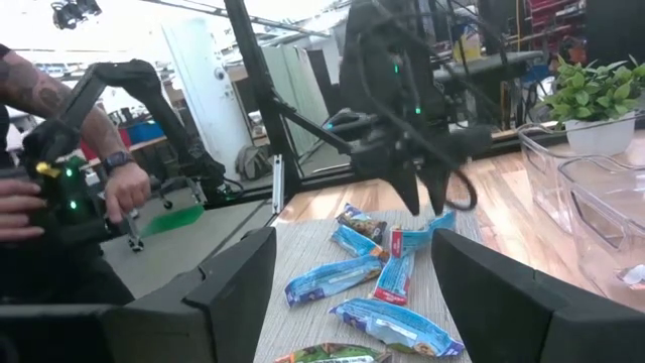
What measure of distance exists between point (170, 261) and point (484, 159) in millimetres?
2647

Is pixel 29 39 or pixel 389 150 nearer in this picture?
pixel 389 150

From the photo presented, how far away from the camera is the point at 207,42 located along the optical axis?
3.812m

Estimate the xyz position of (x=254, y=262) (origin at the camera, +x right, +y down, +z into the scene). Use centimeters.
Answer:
(-1.7, 2.0, 8.2)

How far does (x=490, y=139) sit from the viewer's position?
0.365 meters

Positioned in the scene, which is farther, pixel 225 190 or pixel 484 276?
pixel 225 190

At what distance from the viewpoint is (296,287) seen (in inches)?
15.84

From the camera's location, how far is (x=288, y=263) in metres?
0.500

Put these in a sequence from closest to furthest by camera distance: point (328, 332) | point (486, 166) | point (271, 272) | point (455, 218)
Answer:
1. point (271, 272)
2. point (328, 332)
3. point (455, 218)
4. point (486, 166)

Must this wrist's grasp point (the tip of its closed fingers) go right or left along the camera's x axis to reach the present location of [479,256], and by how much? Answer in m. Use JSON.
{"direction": "right", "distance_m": 0.029}

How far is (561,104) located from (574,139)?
0.067m

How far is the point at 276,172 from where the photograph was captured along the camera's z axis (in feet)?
2.535

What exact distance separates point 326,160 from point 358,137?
35.1cm

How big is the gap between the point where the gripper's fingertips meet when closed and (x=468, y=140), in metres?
0.277

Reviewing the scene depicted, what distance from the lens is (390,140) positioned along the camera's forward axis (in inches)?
13.89

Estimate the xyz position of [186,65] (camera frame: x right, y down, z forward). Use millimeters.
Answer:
(-1534, -1321, 3648)

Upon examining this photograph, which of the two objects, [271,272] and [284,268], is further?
[284,268]

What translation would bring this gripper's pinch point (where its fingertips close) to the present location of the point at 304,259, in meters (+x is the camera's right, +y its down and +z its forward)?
(-0.040, 0.097, 0.391)

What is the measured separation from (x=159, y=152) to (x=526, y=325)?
12.938 ft

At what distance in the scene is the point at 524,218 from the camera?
442 mm

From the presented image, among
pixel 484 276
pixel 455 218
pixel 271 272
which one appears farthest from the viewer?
pixel 455 218

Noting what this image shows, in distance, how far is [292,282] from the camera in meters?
0.410

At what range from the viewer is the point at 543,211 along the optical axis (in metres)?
0.446

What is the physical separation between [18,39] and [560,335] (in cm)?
486.8

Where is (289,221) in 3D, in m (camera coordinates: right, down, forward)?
(-0.069, 0.075, 0.658)

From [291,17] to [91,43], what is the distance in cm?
229.2

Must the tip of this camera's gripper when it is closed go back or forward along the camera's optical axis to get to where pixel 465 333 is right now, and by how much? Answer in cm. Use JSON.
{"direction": "back", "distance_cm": 2.2}
